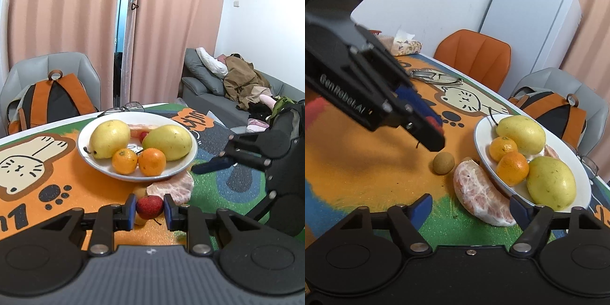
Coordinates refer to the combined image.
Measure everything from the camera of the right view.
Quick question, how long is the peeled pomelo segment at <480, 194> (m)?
roughly 0.08 metres

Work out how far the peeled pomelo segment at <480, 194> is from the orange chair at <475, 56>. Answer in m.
roughly 1.06 metres

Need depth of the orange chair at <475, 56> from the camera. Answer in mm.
roughly 994 millimetres

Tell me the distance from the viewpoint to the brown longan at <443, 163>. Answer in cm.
roughly 20 centimetres

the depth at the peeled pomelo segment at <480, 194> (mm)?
roughly 177 millimetres

